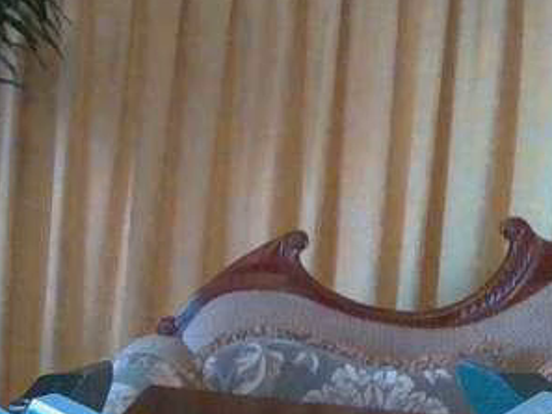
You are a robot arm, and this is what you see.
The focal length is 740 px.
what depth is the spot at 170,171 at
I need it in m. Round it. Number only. 2.47
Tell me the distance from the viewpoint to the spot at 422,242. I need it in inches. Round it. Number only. 95
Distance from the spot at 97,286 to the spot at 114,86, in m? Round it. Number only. 0.69
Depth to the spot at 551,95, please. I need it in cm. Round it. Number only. 234
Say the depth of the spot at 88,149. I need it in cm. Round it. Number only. 248
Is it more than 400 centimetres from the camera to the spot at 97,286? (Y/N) N
